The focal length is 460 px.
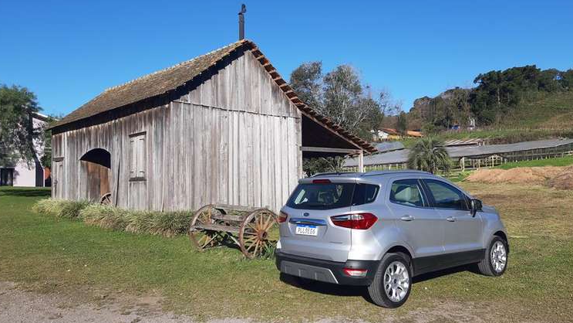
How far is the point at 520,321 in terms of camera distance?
5.20 metres

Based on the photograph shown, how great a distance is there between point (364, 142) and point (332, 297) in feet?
40.3

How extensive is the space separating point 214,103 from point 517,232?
9230 mm

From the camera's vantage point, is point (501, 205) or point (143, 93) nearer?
point (143, 93)

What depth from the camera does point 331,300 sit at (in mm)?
6078

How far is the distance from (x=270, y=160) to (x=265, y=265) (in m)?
7.53

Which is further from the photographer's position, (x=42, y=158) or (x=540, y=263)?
(x=42, y=158)

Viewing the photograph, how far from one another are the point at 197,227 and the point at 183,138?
4226 mm

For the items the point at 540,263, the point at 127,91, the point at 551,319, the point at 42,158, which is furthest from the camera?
the point at 42,158

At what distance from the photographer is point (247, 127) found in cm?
1499

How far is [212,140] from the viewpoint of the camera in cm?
1401

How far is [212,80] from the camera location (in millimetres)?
14128

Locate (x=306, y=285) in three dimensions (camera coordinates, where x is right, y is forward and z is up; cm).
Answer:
(30, 691, -185)

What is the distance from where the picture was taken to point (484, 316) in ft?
17.6

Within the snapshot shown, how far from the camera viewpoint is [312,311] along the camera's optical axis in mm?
5645

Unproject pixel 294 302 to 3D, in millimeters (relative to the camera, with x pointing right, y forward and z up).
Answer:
(111, 6052, -1844)

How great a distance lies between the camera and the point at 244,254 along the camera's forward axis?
8.85 metres

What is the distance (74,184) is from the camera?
19.0m

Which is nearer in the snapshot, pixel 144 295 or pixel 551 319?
pixel 551 319

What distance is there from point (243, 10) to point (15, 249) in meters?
10.3

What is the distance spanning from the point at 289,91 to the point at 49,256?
30.4ft

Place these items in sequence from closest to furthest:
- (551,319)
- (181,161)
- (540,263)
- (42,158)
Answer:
1. (551,319)
2. (540,263)
3. (181,161)
4. (42,158)

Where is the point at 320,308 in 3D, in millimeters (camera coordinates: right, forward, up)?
(423, 5758, -1832)
